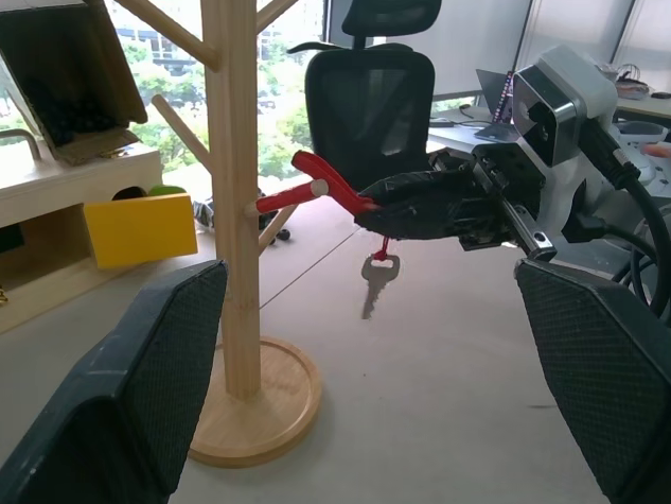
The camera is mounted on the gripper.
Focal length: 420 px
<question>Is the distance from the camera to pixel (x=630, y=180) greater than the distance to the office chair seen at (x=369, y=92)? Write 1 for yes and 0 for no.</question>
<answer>0</answer>
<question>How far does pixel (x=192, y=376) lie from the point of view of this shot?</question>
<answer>7.7 centimeters</answer>
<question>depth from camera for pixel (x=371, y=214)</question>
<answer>22.3 centimeters</answer>
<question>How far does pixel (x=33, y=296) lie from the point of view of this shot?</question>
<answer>40.2 centimeters</answer>
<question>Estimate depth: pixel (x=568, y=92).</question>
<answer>20.0 centimeters</answer>
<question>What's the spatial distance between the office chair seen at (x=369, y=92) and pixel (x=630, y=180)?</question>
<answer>116.5 centimeters</answer>
